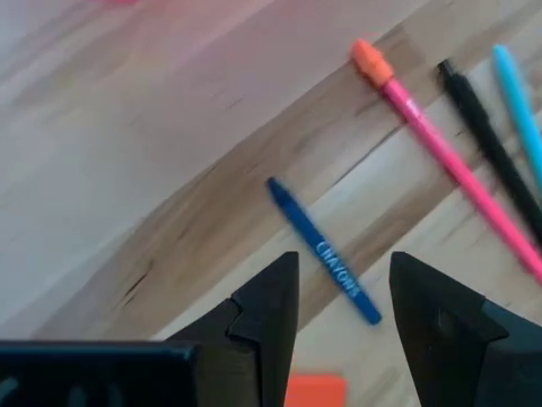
From this camera angle, which side of the blue crayon should you avoid searching to find the pink pen near 456,158: right or left?
Answer:
left
If a robot misplaced the blue crayon onto the light-blue pen near 539,158's location, which direction in the image fixes it, right or left?
Answer:
left
If this shot were printed on clear film and looked at from the front, would the light-blue pen near 539,158 appear on the right or left of the pink pen near 456,158?
Answer:
right
